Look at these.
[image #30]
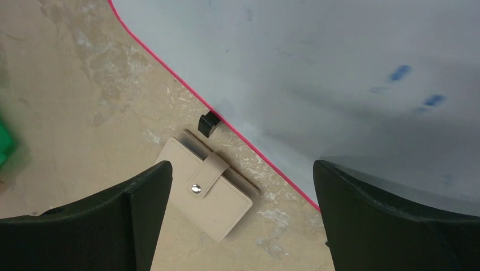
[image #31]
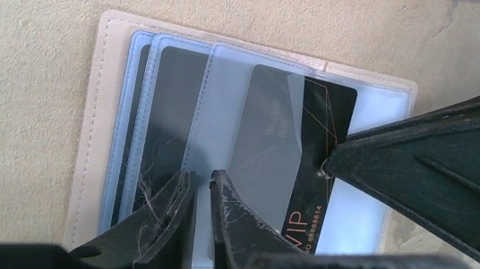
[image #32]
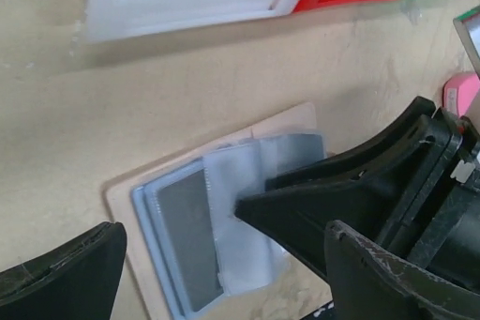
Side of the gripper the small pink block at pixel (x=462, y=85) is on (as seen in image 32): right
